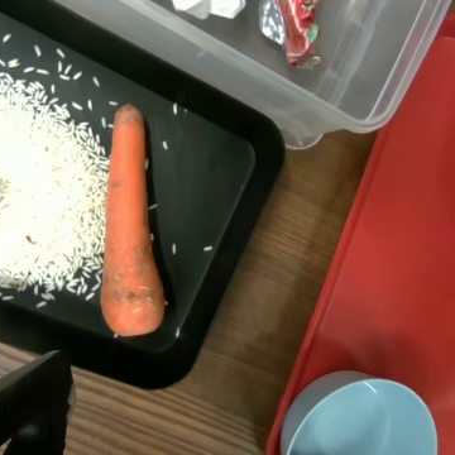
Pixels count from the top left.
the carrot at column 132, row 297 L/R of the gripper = left
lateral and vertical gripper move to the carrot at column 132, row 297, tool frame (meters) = left by 0.085 and down by 0.073
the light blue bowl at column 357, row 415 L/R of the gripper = right
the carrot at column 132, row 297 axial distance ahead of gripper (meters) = 0.131
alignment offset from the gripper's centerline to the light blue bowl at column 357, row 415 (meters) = right by 0.066 and down by 0.208
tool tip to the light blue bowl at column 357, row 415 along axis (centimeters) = 15.9
